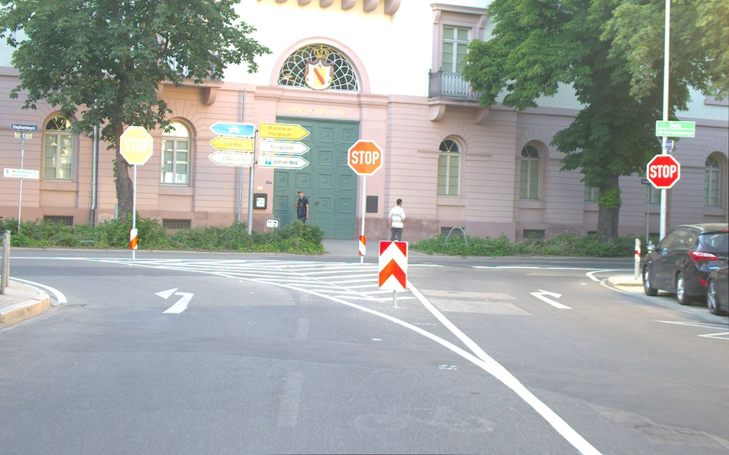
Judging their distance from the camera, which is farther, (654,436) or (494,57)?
(494,57)

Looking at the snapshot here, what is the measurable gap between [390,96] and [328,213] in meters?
5.01

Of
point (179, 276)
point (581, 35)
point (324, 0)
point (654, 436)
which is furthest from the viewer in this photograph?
point (324, 0)

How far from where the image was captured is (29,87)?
39401 mm

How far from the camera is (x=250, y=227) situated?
42387 millimetres

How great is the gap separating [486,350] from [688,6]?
27.1 m

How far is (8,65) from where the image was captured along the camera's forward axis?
43856mm

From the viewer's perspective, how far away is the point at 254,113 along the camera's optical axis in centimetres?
4679

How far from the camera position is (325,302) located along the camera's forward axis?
21.0 meters

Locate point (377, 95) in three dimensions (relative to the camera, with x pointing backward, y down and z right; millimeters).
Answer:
(-49160, -4800, 600)

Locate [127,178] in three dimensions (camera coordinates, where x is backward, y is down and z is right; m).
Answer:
(-45.10, -1.55, -8.12)

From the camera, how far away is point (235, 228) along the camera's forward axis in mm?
42567

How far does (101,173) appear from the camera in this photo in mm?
45285

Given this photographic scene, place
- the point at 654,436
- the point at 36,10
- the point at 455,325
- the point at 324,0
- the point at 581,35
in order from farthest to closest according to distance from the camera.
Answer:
1. the point at 324,0
2. the point at 581,35
3. the point at 36,10
4. the point at 455,325
5. the point at 654,436

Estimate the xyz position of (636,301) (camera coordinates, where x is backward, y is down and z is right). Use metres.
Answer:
(-24.33, 1.46, 5.14)

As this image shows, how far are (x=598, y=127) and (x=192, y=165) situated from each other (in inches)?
573

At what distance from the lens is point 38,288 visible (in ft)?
68.5

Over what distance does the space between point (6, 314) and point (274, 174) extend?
31328 millimetres

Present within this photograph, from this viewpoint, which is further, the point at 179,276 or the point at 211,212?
the point at 211,212

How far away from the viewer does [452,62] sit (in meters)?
50.2

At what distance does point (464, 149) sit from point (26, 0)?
63.7 ft

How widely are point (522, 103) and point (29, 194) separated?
1743 cm

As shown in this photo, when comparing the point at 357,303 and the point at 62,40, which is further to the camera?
the point at 62,40
